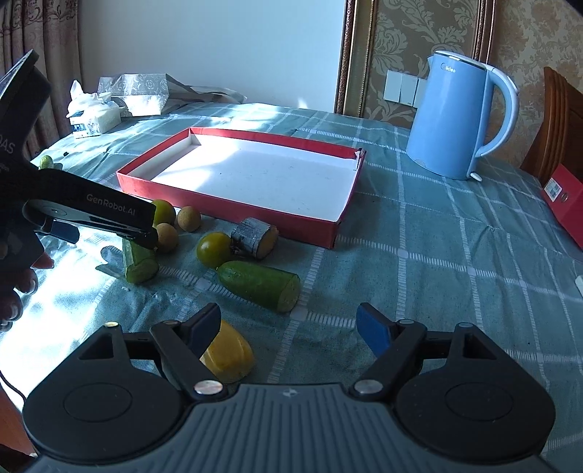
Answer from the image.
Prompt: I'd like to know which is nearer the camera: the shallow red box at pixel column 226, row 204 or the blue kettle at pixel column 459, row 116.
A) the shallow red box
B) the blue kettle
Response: A

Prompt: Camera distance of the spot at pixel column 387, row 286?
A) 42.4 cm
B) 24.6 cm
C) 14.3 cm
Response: B

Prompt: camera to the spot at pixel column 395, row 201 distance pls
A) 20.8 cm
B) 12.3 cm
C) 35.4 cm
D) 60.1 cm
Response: C

